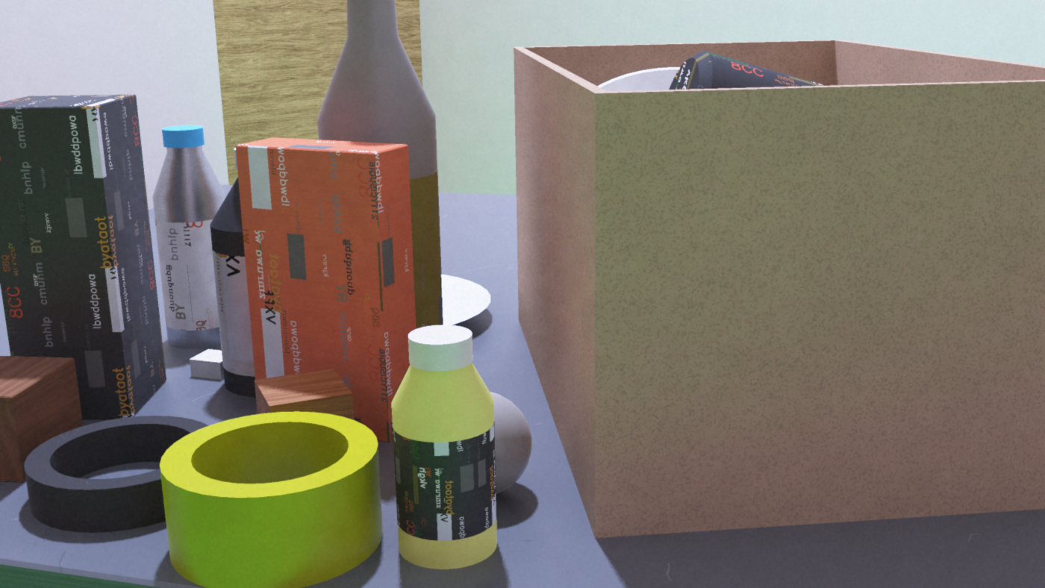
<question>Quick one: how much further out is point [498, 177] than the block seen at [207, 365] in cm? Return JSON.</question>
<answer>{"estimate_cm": 400.1}</answer>
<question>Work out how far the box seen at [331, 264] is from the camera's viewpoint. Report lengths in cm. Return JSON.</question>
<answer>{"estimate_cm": 66.9}</answer>
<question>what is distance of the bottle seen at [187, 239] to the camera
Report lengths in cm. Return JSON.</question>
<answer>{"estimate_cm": 84.6}</answer>
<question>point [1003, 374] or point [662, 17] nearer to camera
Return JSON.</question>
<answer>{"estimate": "point [1003, 374]"}</answer>
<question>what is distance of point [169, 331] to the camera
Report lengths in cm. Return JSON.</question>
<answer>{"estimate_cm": 87.4}</answer>
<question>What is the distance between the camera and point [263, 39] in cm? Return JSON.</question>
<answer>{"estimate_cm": 431.1}</answer>
